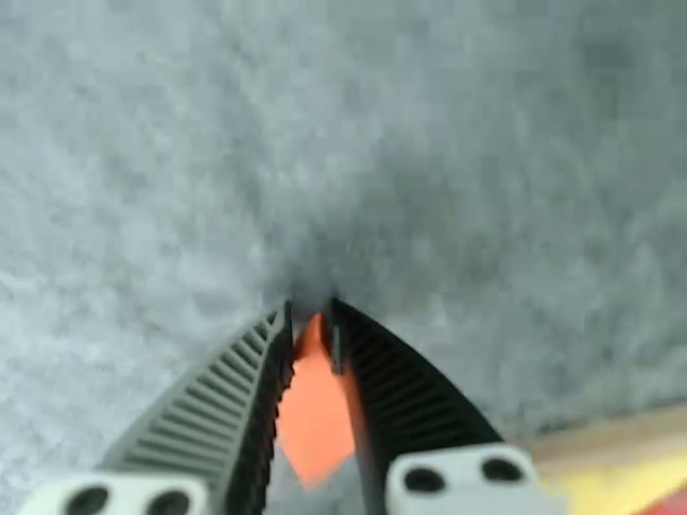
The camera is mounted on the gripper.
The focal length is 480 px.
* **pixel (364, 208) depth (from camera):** 0.106 meters
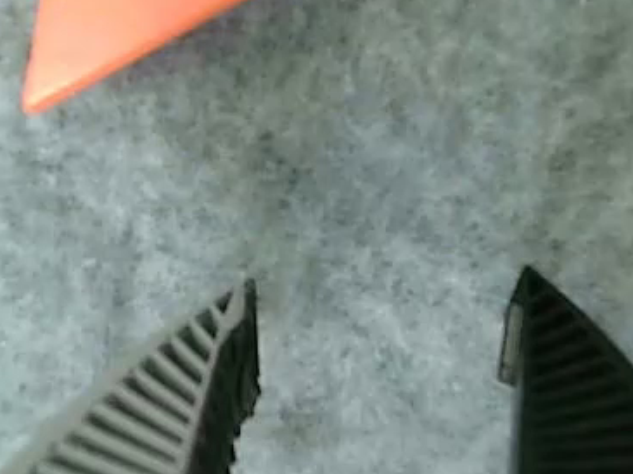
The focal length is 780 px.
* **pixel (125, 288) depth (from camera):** 0.126 meters
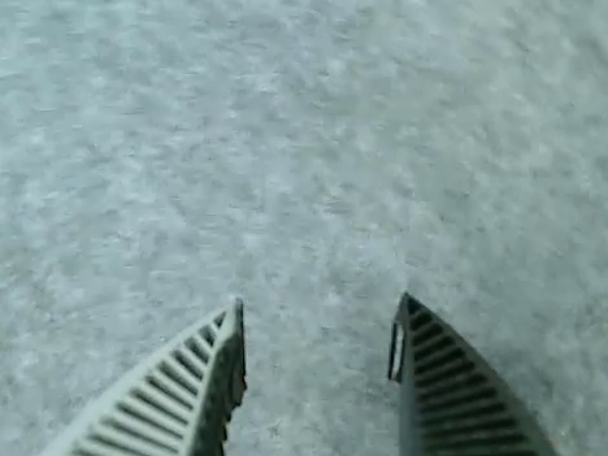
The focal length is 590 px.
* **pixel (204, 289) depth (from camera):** 0.222 meters
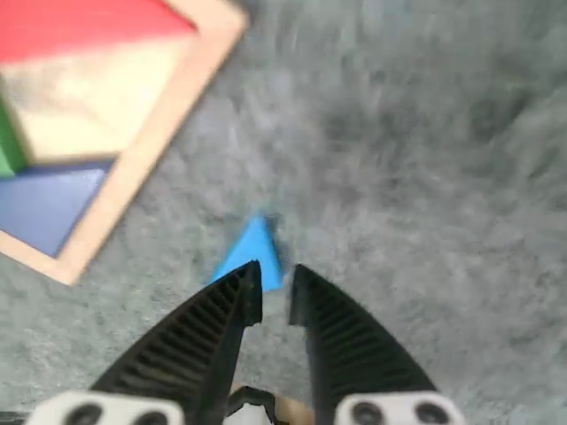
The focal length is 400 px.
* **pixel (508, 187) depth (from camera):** 0.143 meters
